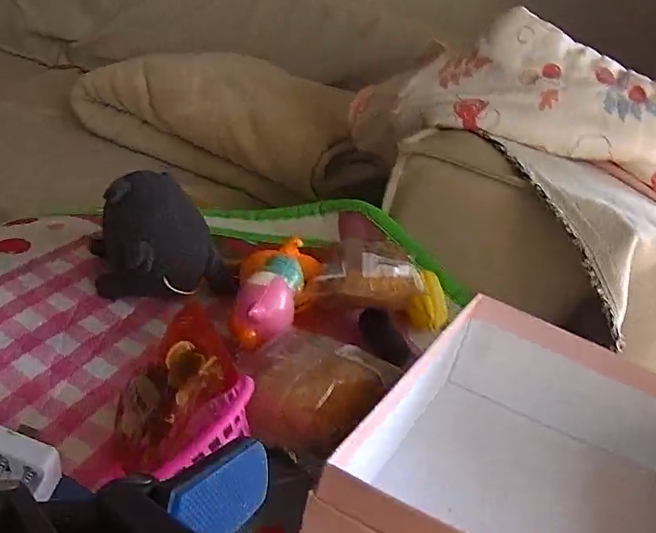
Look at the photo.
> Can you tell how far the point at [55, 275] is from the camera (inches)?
15.3 in.
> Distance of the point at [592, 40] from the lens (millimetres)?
1115 mm.
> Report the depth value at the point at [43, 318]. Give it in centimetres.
34.6 cm.
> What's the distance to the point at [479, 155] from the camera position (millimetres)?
485 mm.
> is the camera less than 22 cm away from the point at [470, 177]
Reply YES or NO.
NO.
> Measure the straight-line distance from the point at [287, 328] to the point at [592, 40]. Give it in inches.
42.5 in.
